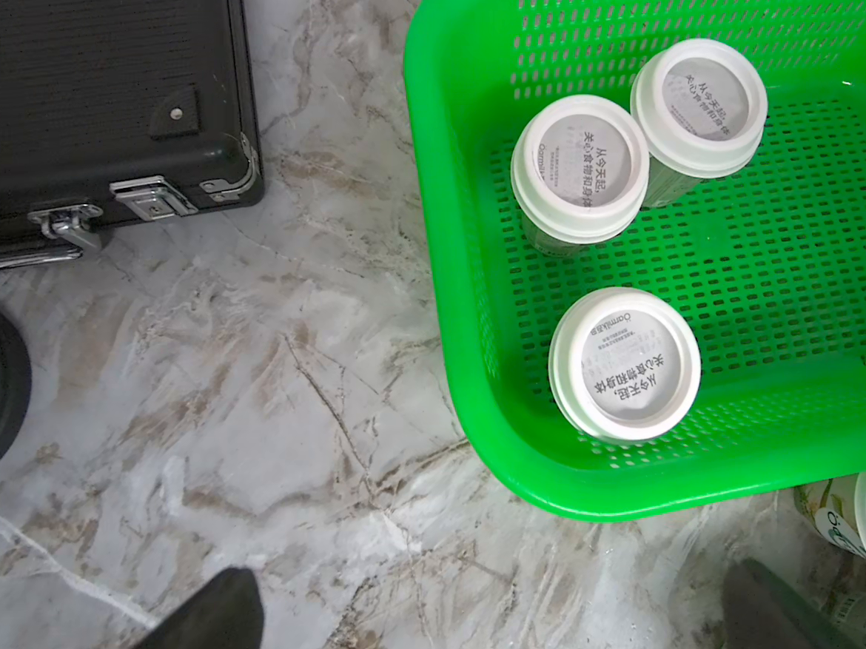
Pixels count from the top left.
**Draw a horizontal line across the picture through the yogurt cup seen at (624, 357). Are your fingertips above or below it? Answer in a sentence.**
In the picture, the fingertips are below the yogurt cup seen at (624, 357).

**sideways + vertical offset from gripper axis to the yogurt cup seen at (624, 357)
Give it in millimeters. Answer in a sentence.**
In the tool frame, pointing the fingers straight at the yogurt cup seen at (624, 357) calls for a shift of 64 mm to the right and 41 mm down.

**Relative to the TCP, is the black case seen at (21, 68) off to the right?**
No.

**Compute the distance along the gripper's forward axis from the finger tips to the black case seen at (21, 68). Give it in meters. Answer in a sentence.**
In the pointing direction, the distance still to close between the jaws and the black case seen at (21, 68) is 0.221 m.

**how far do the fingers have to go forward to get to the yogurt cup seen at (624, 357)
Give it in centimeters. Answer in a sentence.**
Only counting the approach direction, the yogurt cup seen at (624, 357) is forward of the fingertip plane by 13.8 cm.

